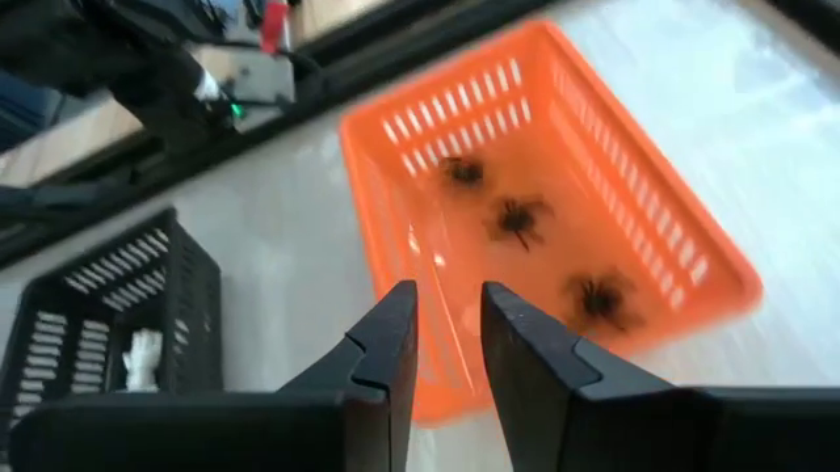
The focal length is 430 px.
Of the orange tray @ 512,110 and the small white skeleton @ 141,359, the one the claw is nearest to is the orange tray.
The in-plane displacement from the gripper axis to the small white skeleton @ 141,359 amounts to 172 millimeters to the left and 100 millimeters down.
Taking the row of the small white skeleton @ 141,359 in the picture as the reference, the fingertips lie above it.
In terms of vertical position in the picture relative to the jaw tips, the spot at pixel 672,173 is further up.
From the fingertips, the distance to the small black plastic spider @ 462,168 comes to 144 millimeters.
